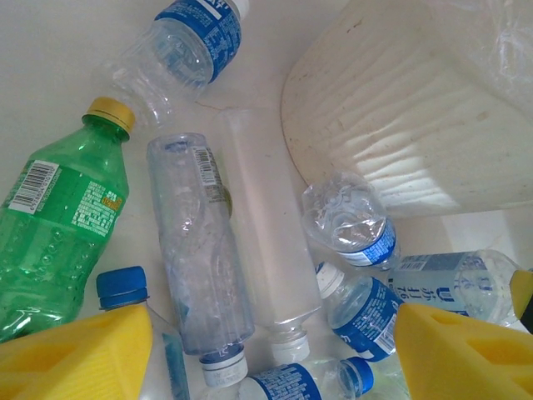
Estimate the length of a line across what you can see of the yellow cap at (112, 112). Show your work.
True size ≈ 1.5 cm
Opposite edges: (109, 120), (117, 101)
Size in the image = √((117 − 109)² + (120 − 101)²) = 21 px
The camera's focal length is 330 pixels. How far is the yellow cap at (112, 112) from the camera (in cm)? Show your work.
Depth = focal length × true size ÷ size in the image = 330 × 1.5 ÷ 21 = 23.6 cm
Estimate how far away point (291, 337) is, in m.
0.26
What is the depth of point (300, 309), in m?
0.25
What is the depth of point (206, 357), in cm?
22.9
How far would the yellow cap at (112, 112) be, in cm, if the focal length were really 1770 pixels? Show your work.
Depth = focal length × true size ÷ size in the image = 1770 × 1.5 ÷ 21 = 126.4 cm
